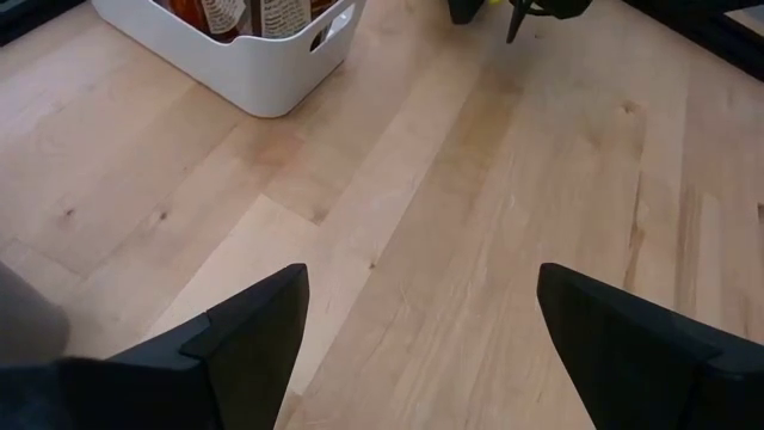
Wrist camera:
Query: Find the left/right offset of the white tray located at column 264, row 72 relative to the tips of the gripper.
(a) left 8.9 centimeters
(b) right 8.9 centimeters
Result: a
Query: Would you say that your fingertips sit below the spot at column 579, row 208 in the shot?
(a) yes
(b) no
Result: a
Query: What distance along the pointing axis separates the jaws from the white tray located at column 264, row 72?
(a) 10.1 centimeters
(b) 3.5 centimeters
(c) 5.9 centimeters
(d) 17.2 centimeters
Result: d
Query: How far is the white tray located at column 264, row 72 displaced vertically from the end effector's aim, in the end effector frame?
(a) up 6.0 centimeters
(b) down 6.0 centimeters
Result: a
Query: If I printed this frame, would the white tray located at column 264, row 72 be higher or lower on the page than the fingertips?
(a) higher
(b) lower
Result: a
